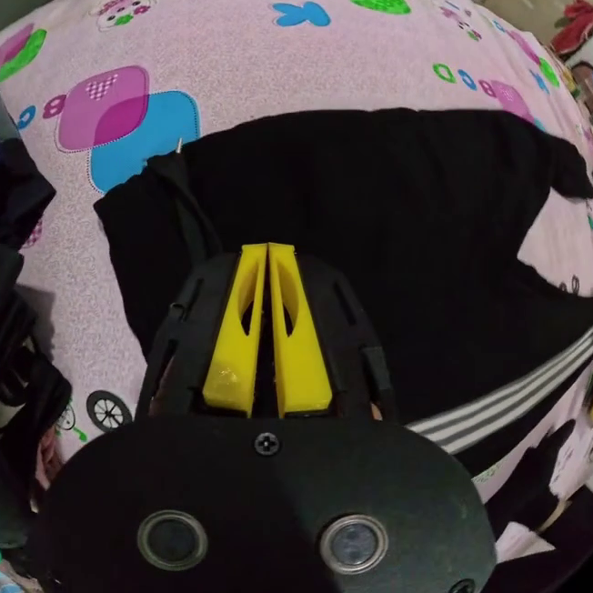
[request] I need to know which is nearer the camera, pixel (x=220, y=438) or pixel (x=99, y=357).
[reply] pixel (x=220, y=438)
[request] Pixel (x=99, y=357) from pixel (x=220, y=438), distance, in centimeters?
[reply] 19.4
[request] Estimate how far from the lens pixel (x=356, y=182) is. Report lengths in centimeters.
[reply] 17.8
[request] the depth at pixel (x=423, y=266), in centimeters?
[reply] 20.3
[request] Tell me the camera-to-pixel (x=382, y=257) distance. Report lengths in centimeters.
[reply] 19.2
